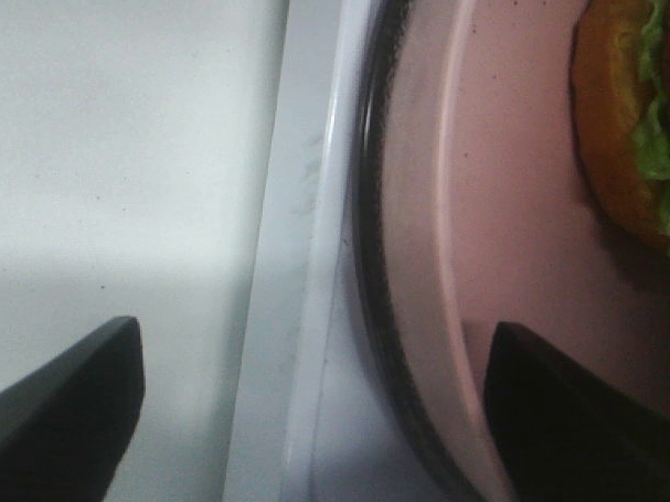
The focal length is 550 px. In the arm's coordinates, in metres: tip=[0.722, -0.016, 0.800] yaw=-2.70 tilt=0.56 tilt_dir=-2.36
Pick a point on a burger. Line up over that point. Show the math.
Burger: pixel (621, 49)
Going straight down, the gripper lands at: (281, 333)
Error right in the picture ≈ 0.093 m
Error up in the picture ≈ 0.070 m
Picture right, in the arm's axes = (cos(yaw), sin(yaw)) = (cos(-2.70), sin(-2.70)) = (-0.904, -0.427)
Picture up, in the arm's axes = (-sin(yaw), cos(yaw)) = (0.427, -0.904)
Move = error right · picture right + error up · picture up = 0.093 · (-0.904, -0.427) + 0.070 · (0.427, -0.904) = (-0.054, -0.103) m
Target = tip + move = (0.722, -0.016) + (-0.054, -0.103) = (0.668, -0.119) m
Distance to move = √((-0.054)² + (-0.103)²) = 0.116 m
Lined up already (within 0.02 m)? 0.116 ≥ 0.02, so no
